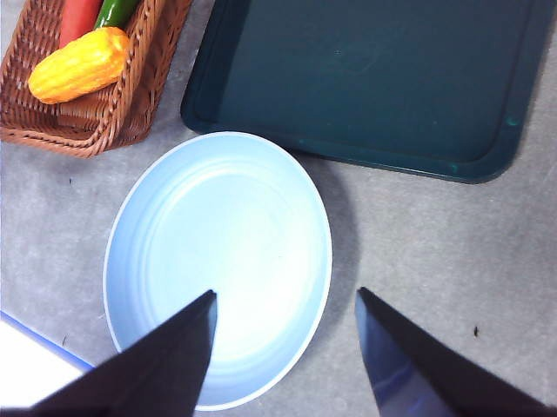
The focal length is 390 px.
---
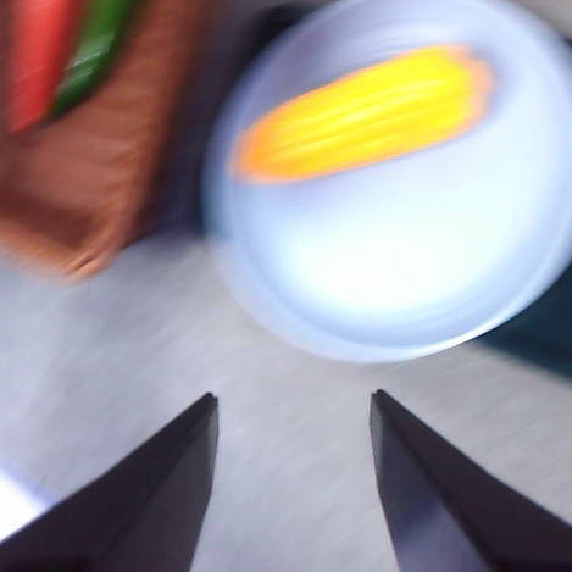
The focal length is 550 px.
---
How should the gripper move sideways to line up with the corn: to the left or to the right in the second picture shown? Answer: right
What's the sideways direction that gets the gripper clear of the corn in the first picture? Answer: right
